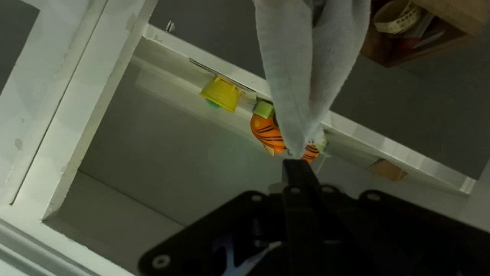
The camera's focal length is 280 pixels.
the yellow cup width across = 34 mm
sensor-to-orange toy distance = 391 mm
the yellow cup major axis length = 50 mm
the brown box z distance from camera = 328 mm
